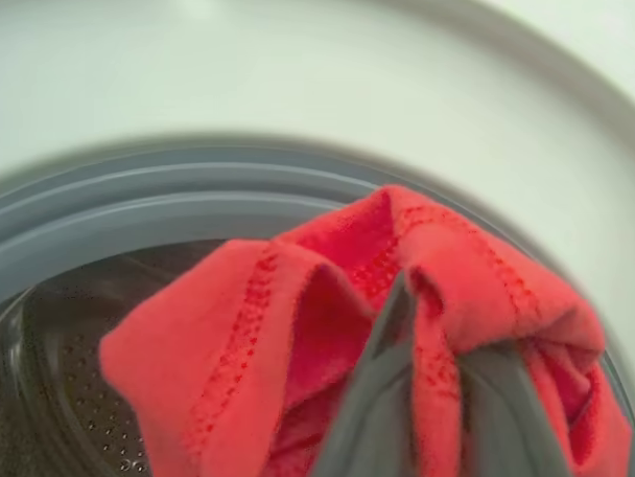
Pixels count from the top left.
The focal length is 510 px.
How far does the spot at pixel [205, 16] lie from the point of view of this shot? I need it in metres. 0.154 metres.
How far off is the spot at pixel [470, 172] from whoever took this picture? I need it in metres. Roughly 0.156 metres.
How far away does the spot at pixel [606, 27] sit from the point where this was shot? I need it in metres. It's 0.144 metres away.
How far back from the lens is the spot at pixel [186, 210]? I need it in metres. 0.157 metres.
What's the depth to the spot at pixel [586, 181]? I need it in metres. Around 0.156 metres.
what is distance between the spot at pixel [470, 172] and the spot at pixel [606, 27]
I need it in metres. It comes to 0.065 metres.
